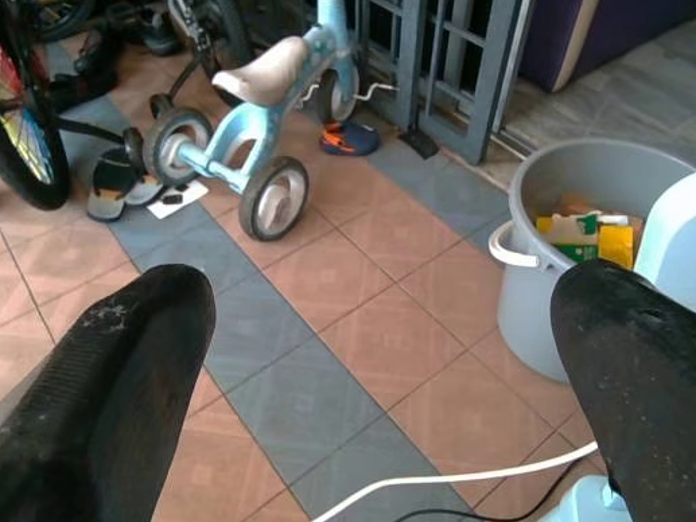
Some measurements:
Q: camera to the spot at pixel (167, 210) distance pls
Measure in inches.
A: roughly 46.9 in
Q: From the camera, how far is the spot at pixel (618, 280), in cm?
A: roughly 8.6 cm
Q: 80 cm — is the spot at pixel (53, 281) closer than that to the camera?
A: no
